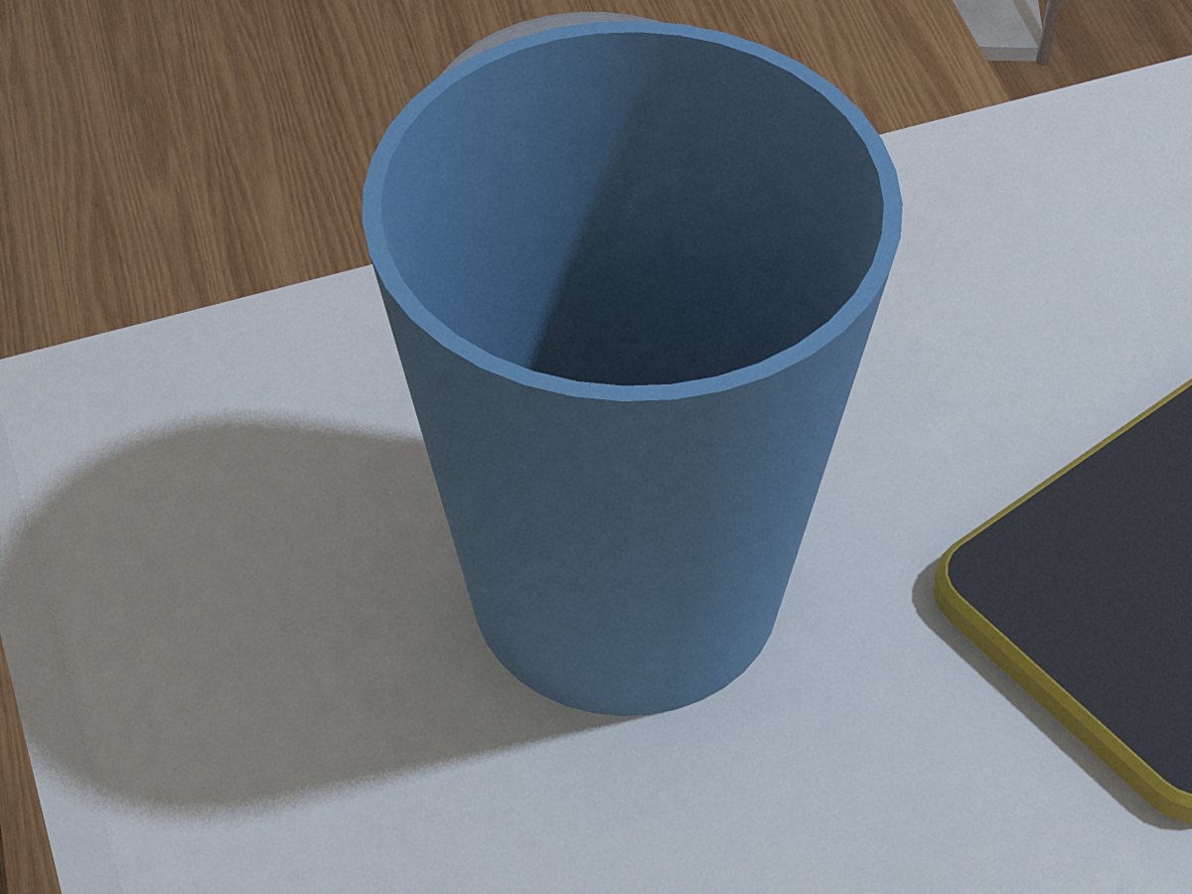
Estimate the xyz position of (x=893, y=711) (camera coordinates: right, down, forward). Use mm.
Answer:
(56, 50, 424)

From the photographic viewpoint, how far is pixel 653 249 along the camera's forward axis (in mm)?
419

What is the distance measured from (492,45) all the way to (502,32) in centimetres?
1.1

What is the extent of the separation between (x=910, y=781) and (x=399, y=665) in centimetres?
9.9

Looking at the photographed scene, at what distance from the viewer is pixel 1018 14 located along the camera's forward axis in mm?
2199

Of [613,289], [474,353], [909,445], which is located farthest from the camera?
[909,445]

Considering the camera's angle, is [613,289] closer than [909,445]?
Yes

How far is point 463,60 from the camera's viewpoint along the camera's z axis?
1.245 meters

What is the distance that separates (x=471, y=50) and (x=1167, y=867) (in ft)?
2.992

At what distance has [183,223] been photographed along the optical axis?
3.907ft

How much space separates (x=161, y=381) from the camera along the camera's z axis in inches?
18.77

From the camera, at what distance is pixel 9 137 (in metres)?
1.233

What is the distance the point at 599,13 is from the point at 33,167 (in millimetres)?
323

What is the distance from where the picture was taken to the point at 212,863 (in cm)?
40.4

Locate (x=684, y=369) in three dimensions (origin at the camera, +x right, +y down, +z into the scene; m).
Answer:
(0.017, -0.015, 0.436)

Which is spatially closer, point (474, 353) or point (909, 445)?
point (474, 353)

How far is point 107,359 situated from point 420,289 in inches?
4.70

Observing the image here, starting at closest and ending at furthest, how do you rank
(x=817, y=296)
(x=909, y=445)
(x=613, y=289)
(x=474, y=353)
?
(x=474, y=353) < (x=817, y=296) < (x=613, y=289) < (x=909, y=445)

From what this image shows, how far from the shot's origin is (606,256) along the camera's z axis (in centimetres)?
42.0

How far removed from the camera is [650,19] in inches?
49.84

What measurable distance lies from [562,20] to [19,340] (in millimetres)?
353

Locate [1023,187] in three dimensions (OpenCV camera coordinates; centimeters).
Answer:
(9.7, -5.9, 51.4)

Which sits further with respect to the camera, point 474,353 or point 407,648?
point 407,648
